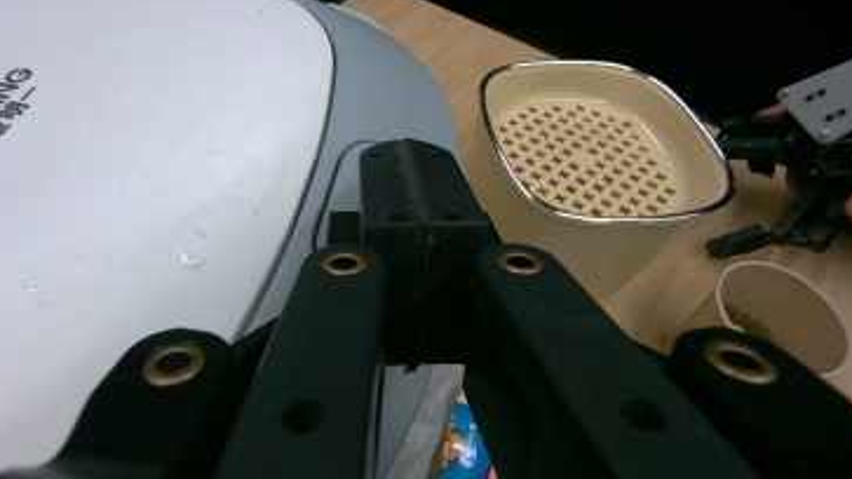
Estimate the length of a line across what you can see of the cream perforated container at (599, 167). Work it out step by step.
Real size ≈ 15.3 cm
Edge pixels: (509, 66), (658, 250)
Size in pixels = √((658 - 509)² + (250 - 66)²) = 237 px
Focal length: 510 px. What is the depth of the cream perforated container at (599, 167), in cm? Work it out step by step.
Distance from the camera = focal length · real size / size in pixels = 510 · 15.3 / 237 = 32.9 cm
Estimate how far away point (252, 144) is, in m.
0.12
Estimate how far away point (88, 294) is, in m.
0.10
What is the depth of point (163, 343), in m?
0.06
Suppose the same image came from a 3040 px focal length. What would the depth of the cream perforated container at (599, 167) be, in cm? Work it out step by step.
Distance from the camera = focal length · real size / size in pixels = 3040 · 15.3 / 237 = 196.3 cm
